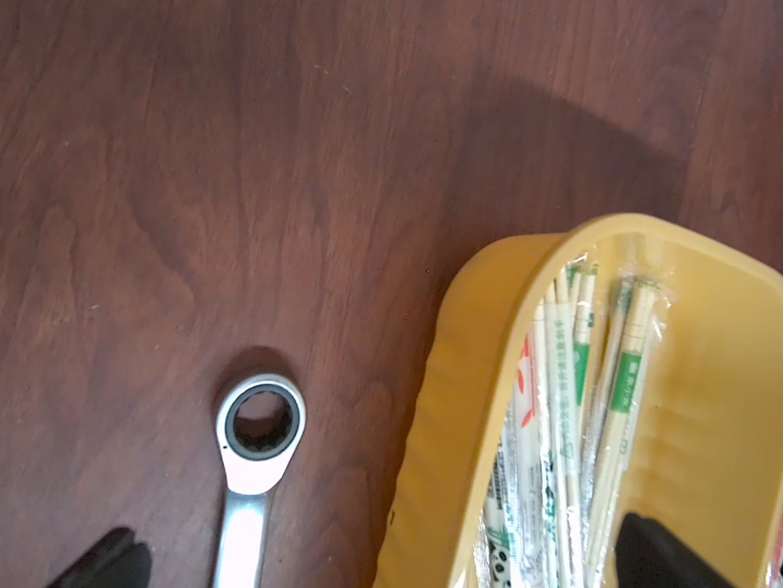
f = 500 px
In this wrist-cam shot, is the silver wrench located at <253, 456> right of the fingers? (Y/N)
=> N.
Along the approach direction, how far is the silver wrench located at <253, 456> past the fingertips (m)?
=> 0.062 metres.
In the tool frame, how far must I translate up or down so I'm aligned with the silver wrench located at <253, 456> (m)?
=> Down 0.051 metres.
